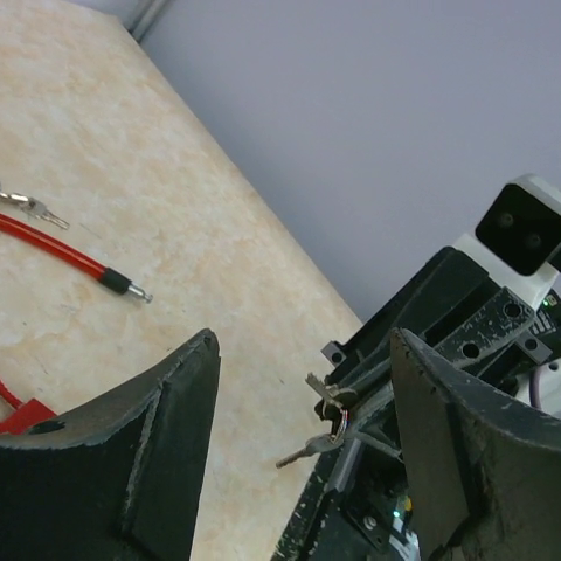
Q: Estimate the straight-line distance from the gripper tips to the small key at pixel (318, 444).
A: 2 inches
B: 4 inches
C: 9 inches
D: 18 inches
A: A
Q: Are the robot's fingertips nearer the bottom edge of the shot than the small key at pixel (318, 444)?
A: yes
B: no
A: B
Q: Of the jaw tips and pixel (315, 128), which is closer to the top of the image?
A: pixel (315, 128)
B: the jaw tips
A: A
